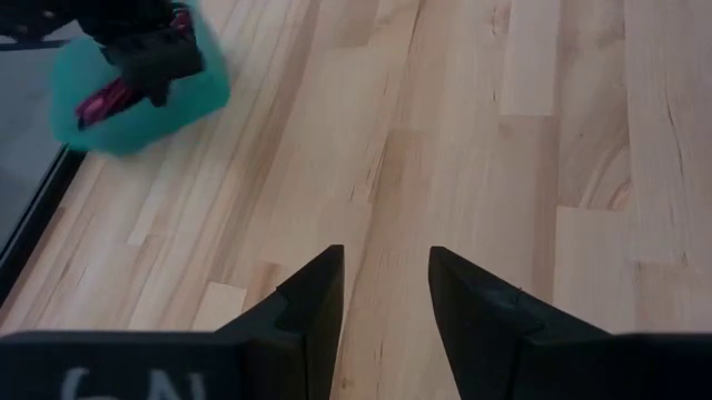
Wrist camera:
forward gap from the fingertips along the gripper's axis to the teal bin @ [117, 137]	288 millimetres.
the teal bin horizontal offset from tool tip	271 millimetres to the left.
